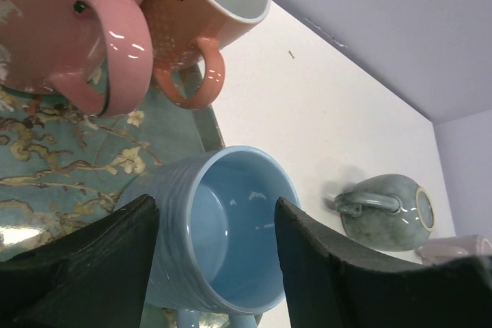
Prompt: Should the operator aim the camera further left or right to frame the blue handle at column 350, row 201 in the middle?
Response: right

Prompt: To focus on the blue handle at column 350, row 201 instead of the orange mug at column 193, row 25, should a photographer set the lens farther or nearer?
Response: farther

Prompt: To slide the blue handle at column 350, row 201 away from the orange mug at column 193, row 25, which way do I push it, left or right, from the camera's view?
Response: right

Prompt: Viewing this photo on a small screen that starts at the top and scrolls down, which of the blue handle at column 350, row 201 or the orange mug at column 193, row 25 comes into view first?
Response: the orange mug

